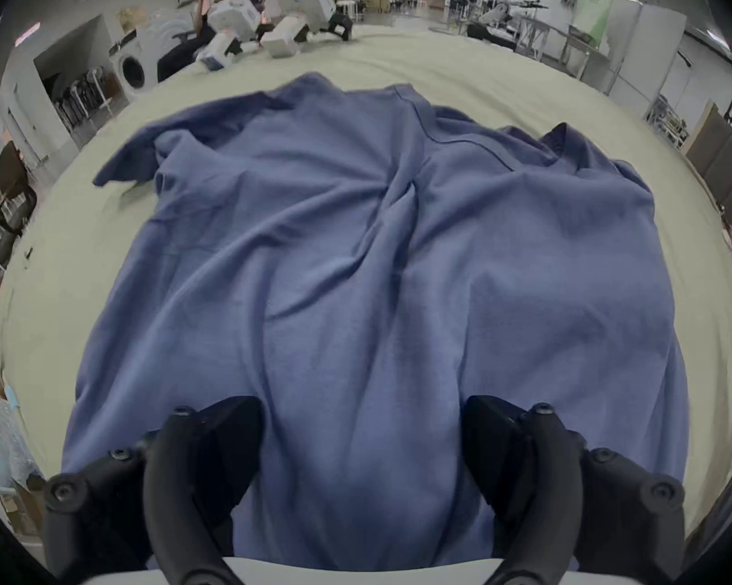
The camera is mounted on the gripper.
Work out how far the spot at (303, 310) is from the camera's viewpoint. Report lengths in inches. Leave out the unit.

4.6

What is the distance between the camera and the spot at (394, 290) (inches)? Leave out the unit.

4.7

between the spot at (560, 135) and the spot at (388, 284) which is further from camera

spot at (560, 135)

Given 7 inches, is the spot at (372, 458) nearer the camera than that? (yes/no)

yes

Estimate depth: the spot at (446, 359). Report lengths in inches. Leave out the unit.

4.0

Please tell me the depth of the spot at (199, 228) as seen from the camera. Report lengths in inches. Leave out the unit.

4.9

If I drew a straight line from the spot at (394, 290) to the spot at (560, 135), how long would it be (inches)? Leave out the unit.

8.8

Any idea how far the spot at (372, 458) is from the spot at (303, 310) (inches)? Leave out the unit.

2.8

